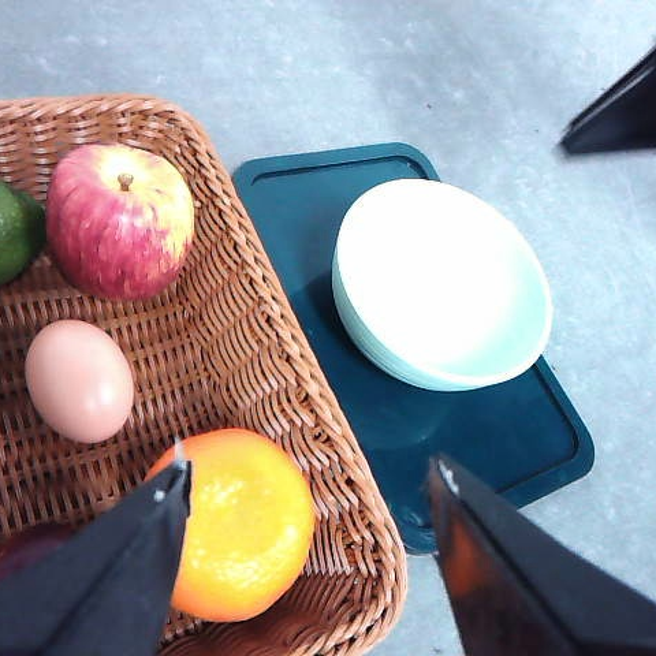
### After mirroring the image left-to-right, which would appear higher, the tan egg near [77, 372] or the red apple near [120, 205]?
the red apple

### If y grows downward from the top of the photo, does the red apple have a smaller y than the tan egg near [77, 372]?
yes

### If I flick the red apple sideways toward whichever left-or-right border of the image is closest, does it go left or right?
left

